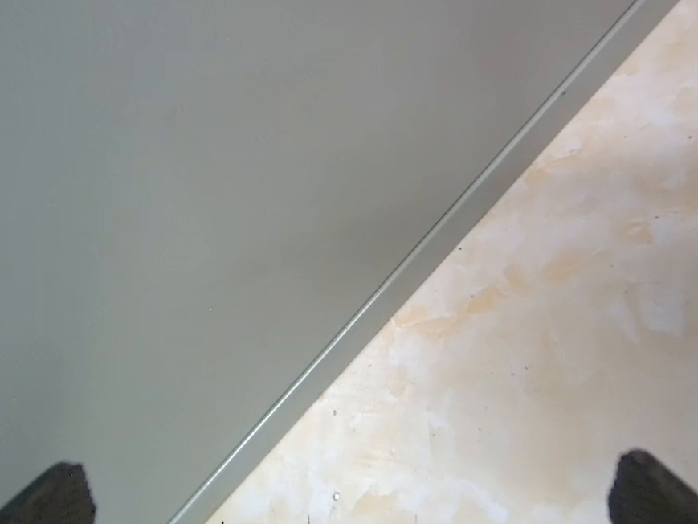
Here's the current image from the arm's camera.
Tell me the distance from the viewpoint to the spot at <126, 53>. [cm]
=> 10.5 centimeters
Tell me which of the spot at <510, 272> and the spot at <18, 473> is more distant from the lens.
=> The spot at <510, 272>
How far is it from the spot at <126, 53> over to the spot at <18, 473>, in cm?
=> 13.8 centimeters
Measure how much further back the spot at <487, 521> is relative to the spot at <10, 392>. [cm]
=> 5.2 centimeters
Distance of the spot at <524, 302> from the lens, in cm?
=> 21.2 centimeters
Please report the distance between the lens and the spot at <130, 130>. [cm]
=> 11.7 centimeters
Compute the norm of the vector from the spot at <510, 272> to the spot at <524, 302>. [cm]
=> 1.2 centimeters
